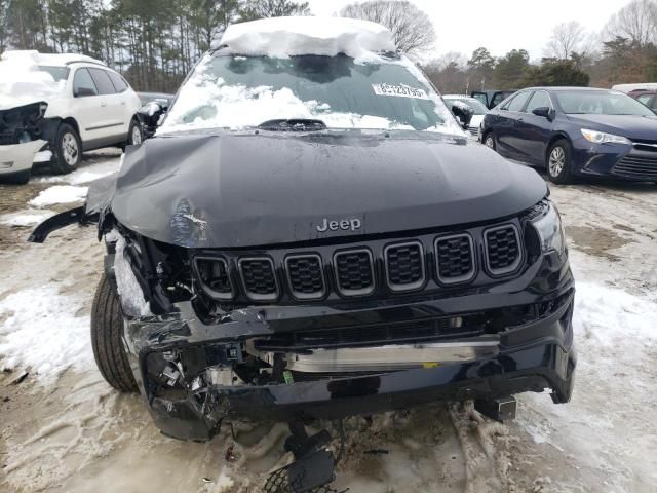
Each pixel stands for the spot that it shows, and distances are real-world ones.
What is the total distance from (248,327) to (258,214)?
360mm

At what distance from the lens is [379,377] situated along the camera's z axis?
167 centimetres

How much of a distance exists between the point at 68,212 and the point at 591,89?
845 centimetres

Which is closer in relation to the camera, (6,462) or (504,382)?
(504,382)

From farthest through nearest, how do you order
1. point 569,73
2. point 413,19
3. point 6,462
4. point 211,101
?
point 413,19
point 569,73
point 211,101
point 6,462

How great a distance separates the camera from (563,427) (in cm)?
241

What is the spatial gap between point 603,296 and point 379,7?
55080 mm

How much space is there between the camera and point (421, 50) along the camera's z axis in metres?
53.2

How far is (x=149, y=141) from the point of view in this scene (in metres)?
2.44

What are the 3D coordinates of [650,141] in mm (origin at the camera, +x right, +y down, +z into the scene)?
(4280, -1399, 7066)

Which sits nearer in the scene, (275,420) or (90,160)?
(275,420)

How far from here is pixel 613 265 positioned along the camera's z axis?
14.8ft

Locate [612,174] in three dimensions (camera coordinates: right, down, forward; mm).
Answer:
(3863, -985, 7230)

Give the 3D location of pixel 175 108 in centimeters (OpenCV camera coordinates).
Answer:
(-86, -78, 298)

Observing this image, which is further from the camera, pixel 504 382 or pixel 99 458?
pixel 99 458

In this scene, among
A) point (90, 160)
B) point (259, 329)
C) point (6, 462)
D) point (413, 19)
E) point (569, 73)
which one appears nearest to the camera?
point (259, 329)

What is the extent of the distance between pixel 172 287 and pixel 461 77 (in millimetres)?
59533

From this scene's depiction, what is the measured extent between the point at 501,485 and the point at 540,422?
521 millimetres

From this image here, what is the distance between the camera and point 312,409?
168 cm

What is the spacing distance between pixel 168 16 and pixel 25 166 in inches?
1343

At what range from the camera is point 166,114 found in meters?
2.96

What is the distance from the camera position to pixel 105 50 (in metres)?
37.9

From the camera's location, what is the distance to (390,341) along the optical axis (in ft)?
5.57
